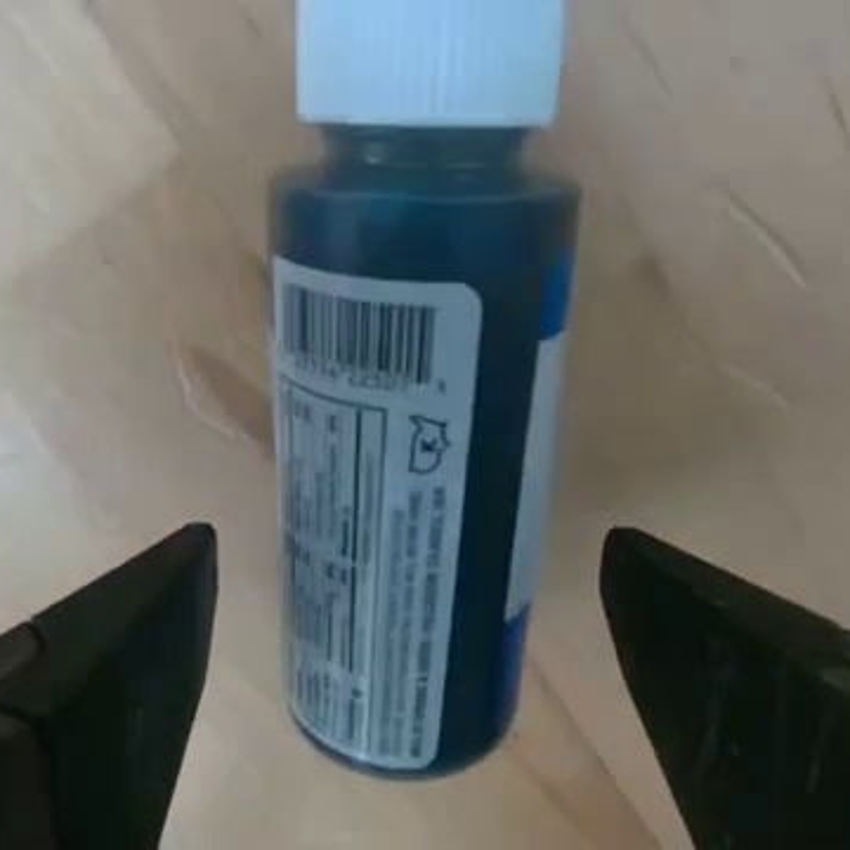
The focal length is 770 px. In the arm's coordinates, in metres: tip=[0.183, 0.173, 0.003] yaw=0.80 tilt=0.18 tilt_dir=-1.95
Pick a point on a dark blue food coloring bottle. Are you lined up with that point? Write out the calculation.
Dark blue food coloring bottle: pixel (409, 473)
Going straight down, the gripper lands at: (423, 551)
Gap right in the picture ≈ 0.000 m
Gap up in the picture ≈ 0.023 m
Picture right, in the arm's axes = (cos(yaw), sin(yaw)) = (cos(0.80), sin(0.80)) = (0.697, 0.717)
Picture up, in the arm's axes = (-sin(yaw), cos(yaw)) = (-0.717, 0.697)
Move = gap right · picture right + gap up · picture up = 0.000 · (0.697, 0.717) + 0.023 · (-0.717, 0.697) = (-0.016, 0.016) m
New position = tip + move = (0.183, 0.173) + (-0.016, 0.016) = (0.167, 0.189) m
Distance to move = √((-0.016)² + 0.016²) = 0.023 m
Lined up (within 0.02 m)? 0.023 ≥ 0.02, so no
